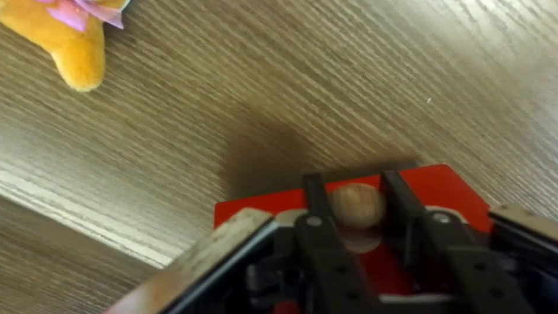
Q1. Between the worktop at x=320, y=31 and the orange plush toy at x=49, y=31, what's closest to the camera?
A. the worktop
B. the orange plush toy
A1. B.

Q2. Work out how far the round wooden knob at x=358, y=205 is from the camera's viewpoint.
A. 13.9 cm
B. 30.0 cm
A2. A.

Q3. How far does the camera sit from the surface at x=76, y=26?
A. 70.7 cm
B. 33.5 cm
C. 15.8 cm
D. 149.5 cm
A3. C.

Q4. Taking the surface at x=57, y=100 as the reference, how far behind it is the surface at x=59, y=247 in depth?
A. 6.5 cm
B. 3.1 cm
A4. B.

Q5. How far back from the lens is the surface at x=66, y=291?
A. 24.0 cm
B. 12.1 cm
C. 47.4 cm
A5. A.

